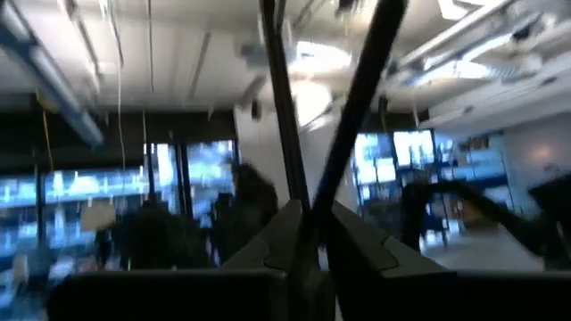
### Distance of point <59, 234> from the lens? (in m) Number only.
3.52

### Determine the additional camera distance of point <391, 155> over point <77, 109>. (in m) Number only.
2.00

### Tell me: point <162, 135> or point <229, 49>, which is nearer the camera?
point <229, 49>

